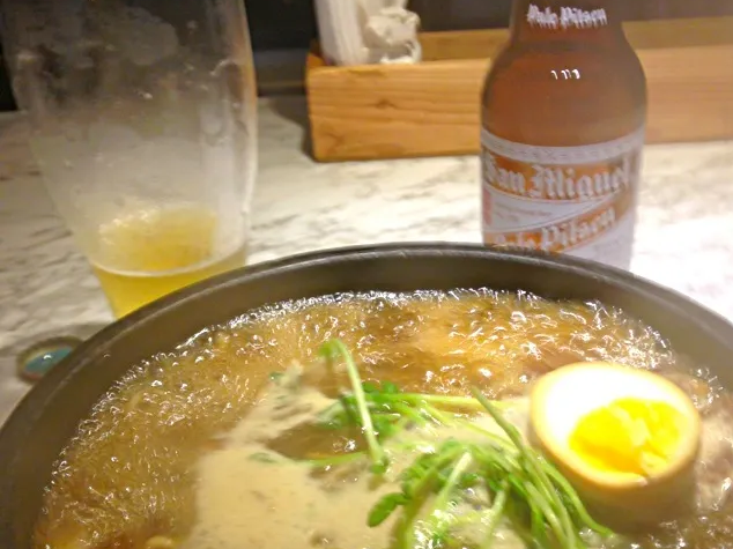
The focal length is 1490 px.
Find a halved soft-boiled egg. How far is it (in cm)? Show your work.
Position in the image: (616, 429)
Endpoints: (532, 394), (694, 460)
Size in pixels = √((694 − 532)² + (460 − 394)²) = 175 px
Physical size ≈ 5.1 cm
Distance from the camera = focal length × physical size / size in pixels = 1490 × 5.1 / 175 = 43.4 cm
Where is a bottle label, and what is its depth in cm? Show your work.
Position in the image: (562, 197)
Endpoints: (483, 192), (635, 201)
Size in pixels = √((635 − 483)² + (201 − 192)²) = 152 px
Physical size ≈ 5.5 cm
Distance from the camera = focal length × physical size / size in pixels = 1490 × 5.5 / 152 = 53.9 cm
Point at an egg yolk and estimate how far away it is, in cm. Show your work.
Position in the image: (629, 436)
Endpoints: (569, 443), (682, 431)
Size in pixels = √((682 − 569)² + (443 − 431)²) = 114 px
Physical size ≈ 3.3 cm
Distance from the camera = focal length × physical size / size in pixels = 1490 × 3.3 / 114 = 43.1 cm
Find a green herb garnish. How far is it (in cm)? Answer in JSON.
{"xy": [459, 484], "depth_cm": 42.4}
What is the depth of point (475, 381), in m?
0.491
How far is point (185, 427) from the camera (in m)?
0.472
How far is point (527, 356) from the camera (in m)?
0.498
